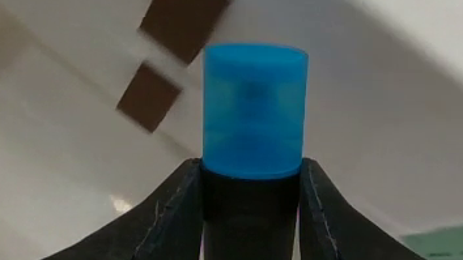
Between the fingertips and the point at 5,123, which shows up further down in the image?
the fingertips
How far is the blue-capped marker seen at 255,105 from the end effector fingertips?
35 mm
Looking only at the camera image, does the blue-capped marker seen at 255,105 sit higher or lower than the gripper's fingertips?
higher
